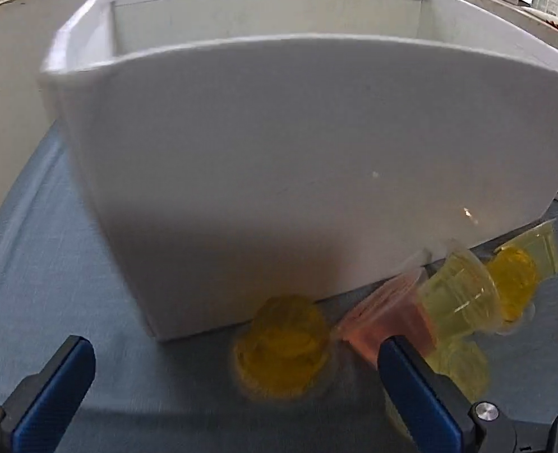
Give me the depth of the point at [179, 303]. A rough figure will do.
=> 12 centimeters.
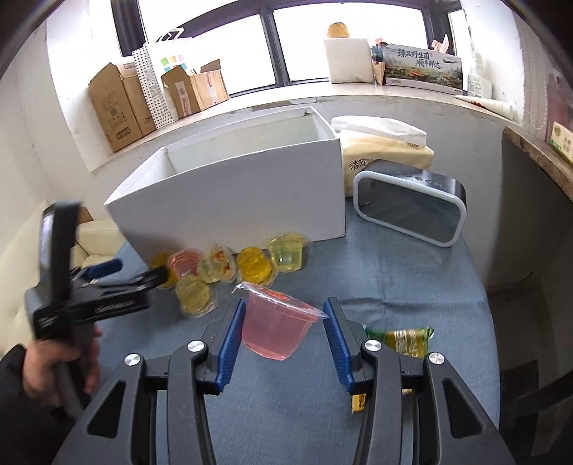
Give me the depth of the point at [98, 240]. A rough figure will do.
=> 77 centimeters.
